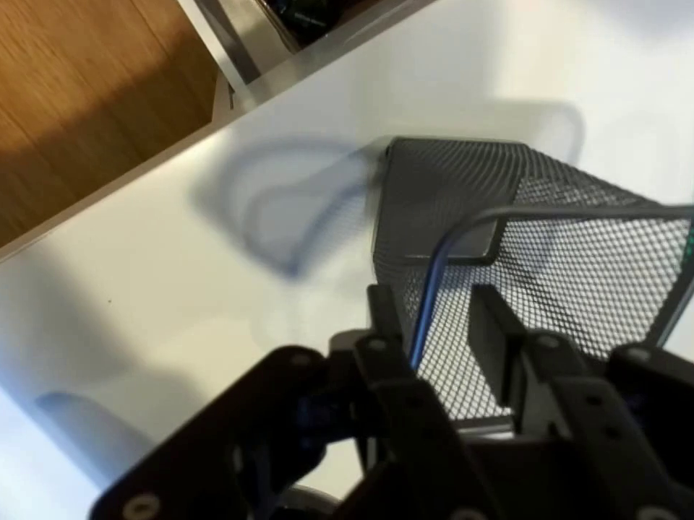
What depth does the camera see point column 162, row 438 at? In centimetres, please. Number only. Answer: 32
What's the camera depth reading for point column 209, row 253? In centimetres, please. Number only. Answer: 27
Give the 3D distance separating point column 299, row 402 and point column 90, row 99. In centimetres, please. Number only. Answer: 93
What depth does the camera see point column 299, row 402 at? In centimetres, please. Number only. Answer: 11
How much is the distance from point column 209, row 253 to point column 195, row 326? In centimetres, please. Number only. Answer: 4
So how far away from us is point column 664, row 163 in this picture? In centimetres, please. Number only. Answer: 29
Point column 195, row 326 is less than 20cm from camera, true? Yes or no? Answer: No
